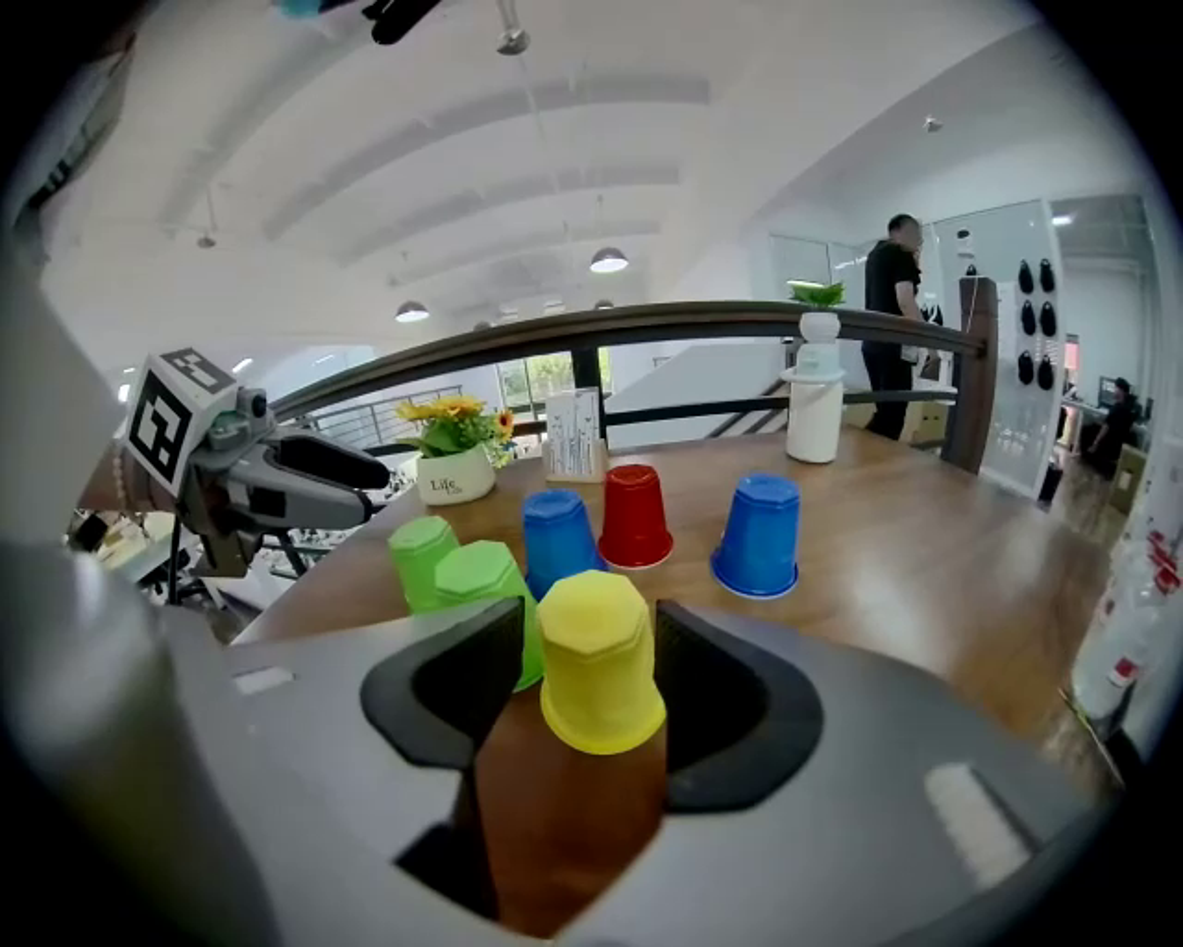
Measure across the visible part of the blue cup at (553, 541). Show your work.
True size ~ 5.1 cm
Endpoints: (526, 551), (591, 527)
Apparent size = sqrt((591 - 526)**2 + (551 - 527)**2) = 69 px
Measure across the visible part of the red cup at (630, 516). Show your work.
True size ~ 5.2 cm
Endpoints: (605, 516), (664, 516)
Apparent size = 664 - 605 = 59 px
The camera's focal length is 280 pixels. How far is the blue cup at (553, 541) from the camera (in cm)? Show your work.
Distance from the camera = focal length * true size / apparent size = 280 * 5.1 / 69 = 20.7 cm
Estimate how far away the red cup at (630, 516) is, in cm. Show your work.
Distance from the camera = focal length * true size / apparent size = 280 * 5.2 / 59 = 24.7 cm
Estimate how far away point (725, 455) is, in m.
0.45
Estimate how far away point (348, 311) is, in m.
3.27
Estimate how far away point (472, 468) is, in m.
0.41
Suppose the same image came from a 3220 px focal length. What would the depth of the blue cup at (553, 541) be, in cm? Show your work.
Distance from the camera = focal length * true size / apparent size = 3220 * 5.1 / 69 = 238.0 cm
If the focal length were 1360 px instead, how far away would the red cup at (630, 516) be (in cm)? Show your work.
Distance from the camera = focal length * true size / apparent size = 1360 * 5.2 / 59 = 119.9 cm
